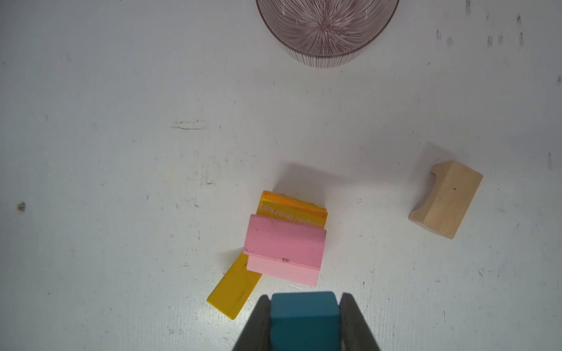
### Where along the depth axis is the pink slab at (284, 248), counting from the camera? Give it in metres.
0.149

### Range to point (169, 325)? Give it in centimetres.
22.2

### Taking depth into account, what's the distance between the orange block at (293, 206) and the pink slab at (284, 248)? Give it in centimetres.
3.5

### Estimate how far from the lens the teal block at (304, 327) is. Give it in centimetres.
7.8

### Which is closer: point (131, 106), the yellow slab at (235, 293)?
yellow slab at (235, 293)

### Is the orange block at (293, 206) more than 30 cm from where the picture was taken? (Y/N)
N.

